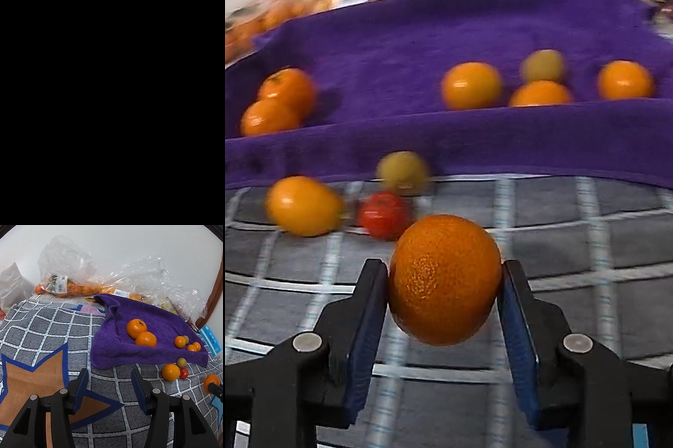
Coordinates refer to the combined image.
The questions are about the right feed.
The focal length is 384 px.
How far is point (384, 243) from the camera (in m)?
0.18
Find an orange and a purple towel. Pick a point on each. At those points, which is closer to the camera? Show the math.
Orange: pixel (444, 289), depth ≈ 10.3 cm
Purple towel: pixel (467, 30), depth ≈ 33.3 cm
Compare the depths: 10.3 < 33.3
Closer: orange
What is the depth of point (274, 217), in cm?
19.2
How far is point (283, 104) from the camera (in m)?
0.25
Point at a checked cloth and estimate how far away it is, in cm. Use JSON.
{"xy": [591, 247], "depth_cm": 15.2}
